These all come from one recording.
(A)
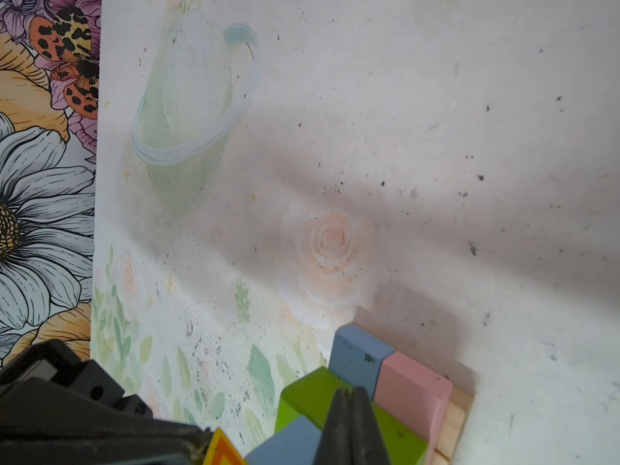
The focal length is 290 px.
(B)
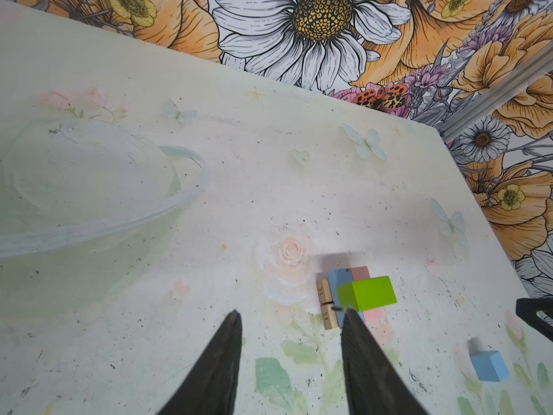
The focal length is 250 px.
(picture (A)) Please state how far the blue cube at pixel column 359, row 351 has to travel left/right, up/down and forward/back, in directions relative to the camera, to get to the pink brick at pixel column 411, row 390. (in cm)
2.2 cm right / 1.0 cm down / 1.6 cm back
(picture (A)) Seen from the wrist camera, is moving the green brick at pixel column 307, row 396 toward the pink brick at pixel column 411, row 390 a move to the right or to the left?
Right
